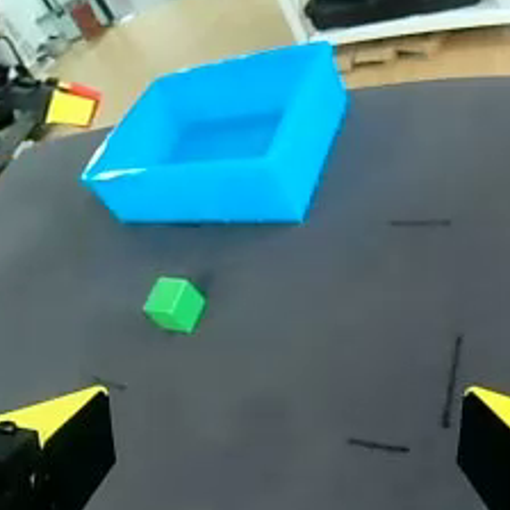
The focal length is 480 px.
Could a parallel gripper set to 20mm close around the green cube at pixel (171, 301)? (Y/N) N
